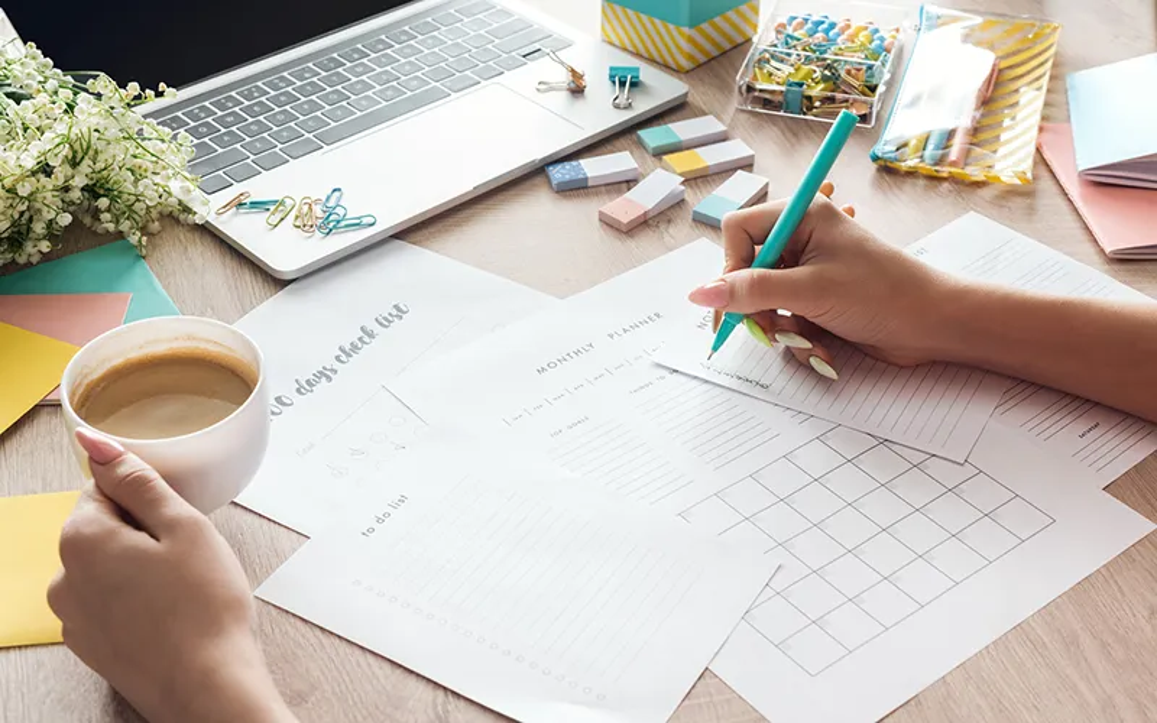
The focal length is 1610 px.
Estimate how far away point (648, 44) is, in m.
1.09
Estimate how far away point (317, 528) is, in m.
0.74
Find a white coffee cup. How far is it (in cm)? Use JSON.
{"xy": [200, 450], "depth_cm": 68.0}
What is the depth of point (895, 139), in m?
0.99
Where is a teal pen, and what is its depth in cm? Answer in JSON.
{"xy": [794, 211], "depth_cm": 81.4}
